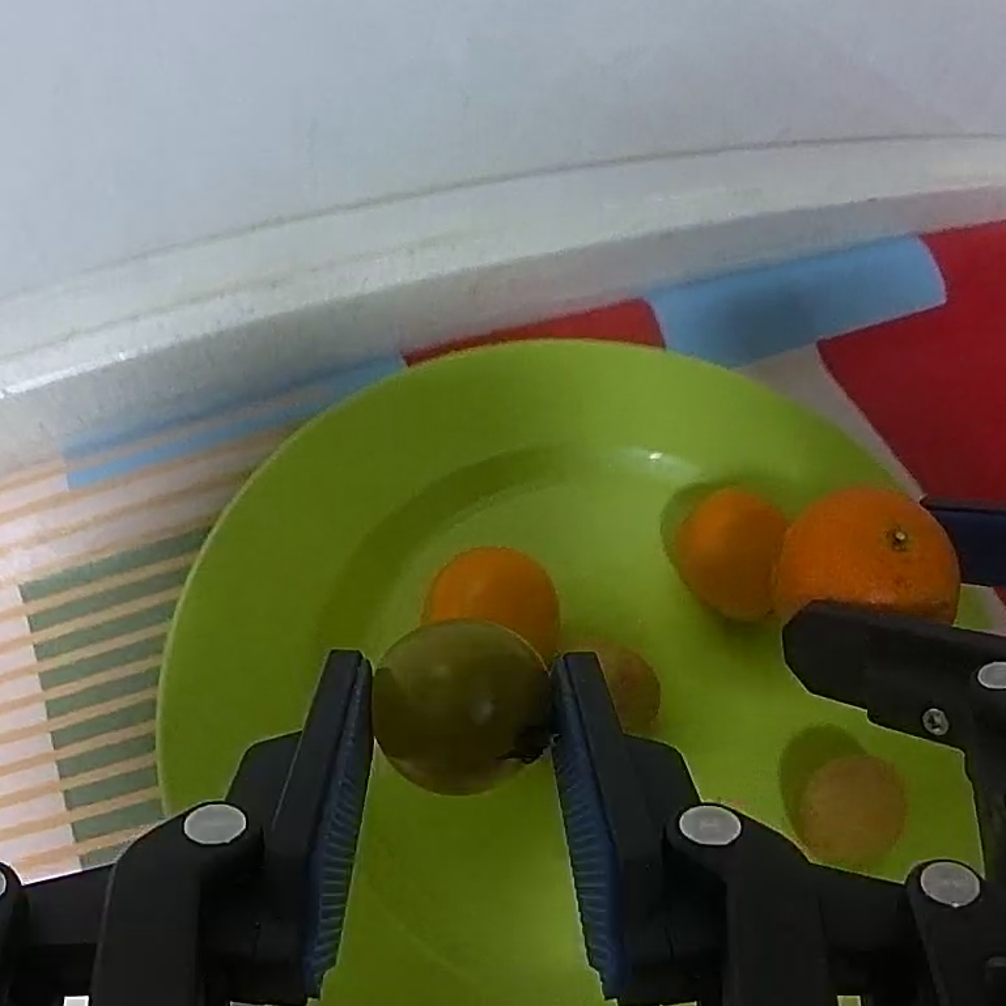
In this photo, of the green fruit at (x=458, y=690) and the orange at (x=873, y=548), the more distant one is the orange.
